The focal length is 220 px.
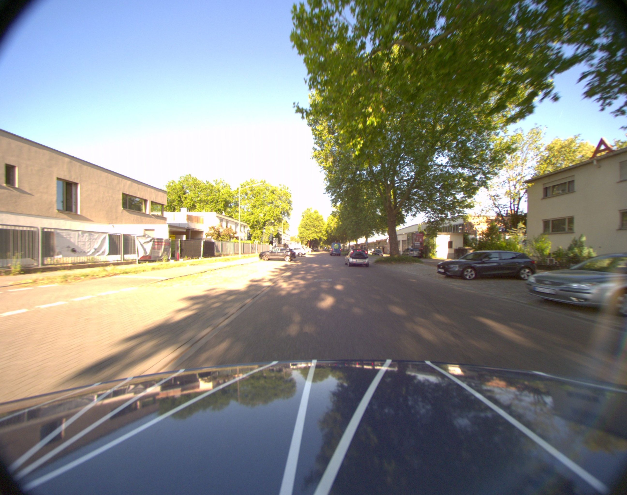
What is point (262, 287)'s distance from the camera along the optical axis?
372 inches

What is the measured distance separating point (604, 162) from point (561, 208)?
3.87 metres

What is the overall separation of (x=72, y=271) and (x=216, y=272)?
269 inches

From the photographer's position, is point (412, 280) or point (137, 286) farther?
point (412, 280)

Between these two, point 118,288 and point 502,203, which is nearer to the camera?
point 118,288

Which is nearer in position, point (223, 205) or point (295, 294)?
point (295, 294)

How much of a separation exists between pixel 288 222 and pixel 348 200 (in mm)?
38651

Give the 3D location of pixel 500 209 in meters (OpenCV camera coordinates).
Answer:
(20.74, -4.50, 24.60)

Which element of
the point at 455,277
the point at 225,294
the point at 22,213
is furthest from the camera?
the point at 22,213

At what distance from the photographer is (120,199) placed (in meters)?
19.6

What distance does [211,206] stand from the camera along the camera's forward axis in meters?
53.2

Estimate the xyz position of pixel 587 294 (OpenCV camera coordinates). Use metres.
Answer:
(6.21, 1.01, 5.01)

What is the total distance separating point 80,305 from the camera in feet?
19.3

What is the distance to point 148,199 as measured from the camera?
22777mm

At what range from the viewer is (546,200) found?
1948 cm

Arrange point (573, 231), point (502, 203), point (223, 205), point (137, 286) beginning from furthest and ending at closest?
1. point (223, 205)
2. point (502, 203)
3. point (573, 231)
4. point (137, 286)

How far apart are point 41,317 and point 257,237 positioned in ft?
173

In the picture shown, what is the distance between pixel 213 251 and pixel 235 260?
5.13 meters

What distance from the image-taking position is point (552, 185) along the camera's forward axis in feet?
63.4

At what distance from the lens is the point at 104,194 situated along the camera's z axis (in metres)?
18.2

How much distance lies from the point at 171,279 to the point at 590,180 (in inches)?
1119

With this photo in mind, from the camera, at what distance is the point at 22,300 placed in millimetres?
6055

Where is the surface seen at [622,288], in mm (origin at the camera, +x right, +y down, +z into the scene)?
(6775, 852, 4847)
